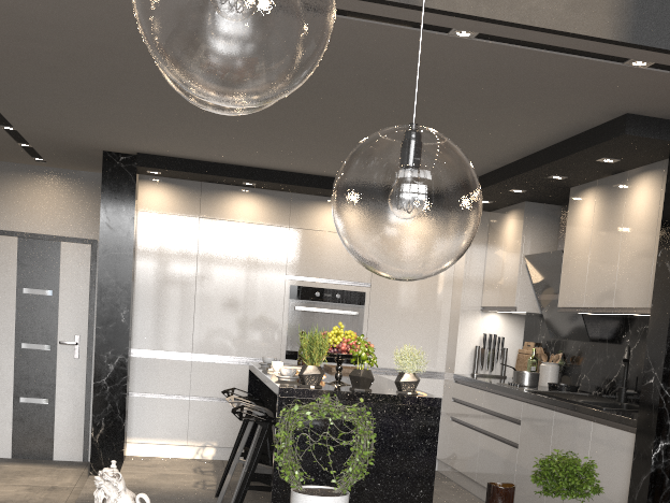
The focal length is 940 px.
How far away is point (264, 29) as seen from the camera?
3.67 ft

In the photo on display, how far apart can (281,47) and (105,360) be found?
6.77 m

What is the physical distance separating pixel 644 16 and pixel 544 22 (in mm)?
399

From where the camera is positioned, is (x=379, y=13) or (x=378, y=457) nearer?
(x=379, y=13)

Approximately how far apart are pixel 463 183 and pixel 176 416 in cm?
686

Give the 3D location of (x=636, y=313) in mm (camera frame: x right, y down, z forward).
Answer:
(1709, 335, 5279)

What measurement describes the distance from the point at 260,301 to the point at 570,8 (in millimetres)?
4908

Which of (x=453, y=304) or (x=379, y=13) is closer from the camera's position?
(x=379, y=13)

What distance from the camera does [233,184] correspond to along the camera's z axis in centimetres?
810

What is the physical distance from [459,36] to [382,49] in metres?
0.41

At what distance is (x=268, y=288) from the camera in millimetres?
8155

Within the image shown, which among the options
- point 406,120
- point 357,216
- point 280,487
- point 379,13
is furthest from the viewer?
point 406,120

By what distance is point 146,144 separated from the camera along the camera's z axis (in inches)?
283

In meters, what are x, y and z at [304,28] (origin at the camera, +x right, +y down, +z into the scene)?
(-0.03, -0.24, 1.15)

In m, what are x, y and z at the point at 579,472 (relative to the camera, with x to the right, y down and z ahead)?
(0.94, 0.83, 3.49)

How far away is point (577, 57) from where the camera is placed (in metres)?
3.94

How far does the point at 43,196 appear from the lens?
896cm

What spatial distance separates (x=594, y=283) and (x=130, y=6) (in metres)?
3.27

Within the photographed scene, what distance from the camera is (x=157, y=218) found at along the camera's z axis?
8.05 meters

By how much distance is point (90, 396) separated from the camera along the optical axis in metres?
8.90

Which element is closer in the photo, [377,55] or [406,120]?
[377,55]

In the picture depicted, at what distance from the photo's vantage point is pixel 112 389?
7582 millimetres

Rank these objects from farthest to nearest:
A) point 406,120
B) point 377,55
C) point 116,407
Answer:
point 116,407 → point 406,120 → point 377,55
